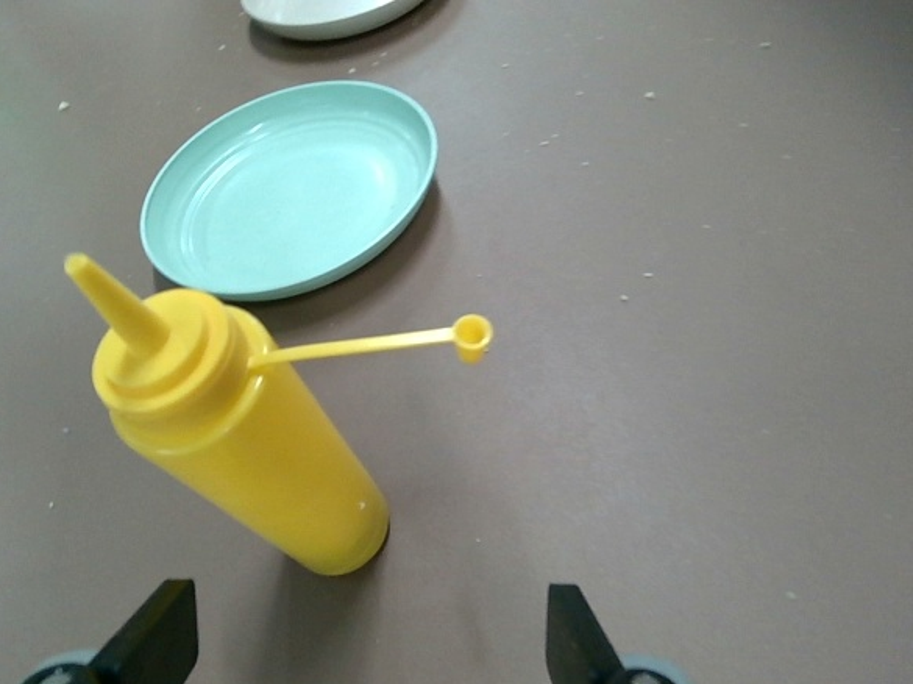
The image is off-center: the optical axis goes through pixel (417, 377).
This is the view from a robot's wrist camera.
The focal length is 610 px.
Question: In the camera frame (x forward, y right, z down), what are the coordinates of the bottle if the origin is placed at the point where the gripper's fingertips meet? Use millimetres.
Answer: (-7, -34, -44)

